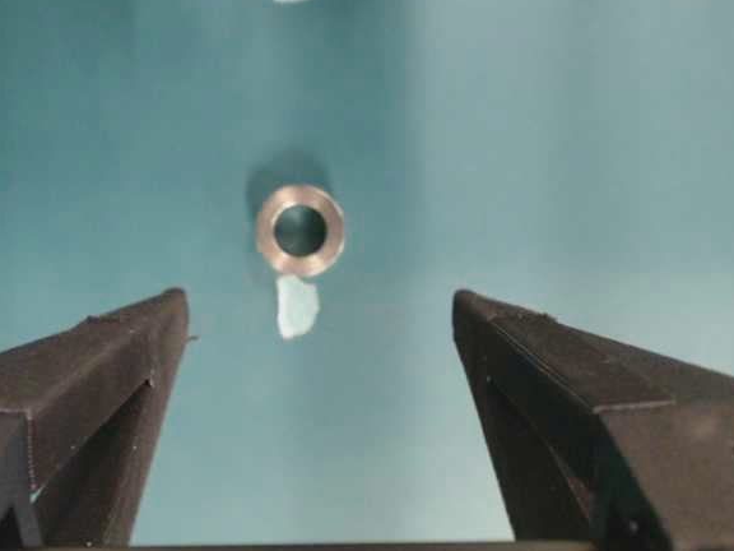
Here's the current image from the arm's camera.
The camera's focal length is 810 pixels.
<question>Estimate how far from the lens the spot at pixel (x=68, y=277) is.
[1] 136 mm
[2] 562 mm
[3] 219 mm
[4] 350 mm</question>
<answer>3</answer>
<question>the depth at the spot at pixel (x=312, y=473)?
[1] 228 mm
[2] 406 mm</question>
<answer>1</answer>
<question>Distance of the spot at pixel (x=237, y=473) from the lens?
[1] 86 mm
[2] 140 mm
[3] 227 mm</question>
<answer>3</answer>
